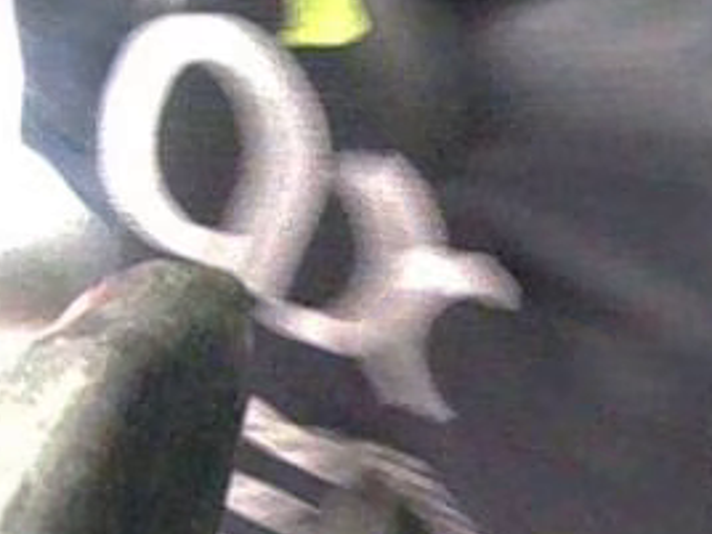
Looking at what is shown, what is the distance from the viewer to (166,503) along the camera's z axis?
78mm

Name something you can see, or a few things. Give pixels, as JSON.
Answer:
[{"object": "black printed garment", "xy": [559, 434]}]

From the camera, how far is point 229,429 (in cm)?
9.1

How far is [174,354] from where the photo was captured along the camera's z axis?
80mm

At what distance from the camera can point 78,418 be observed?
6.9 centimetres

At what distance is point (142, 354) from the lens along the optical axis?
0.249 feet

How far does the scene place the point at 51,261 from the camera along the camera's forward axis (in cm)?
24.5

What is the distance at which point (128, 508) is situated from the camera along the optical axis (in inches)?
2.83

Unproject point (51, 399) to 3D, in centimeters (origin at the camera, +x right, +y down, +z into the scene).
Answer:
(-1.9, 0.8, 7.0)

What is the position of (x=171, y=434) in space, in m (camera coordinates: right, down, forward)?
(-0.013, 0.012, 0.079)

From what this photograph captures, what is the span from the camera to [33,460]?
6.6cm
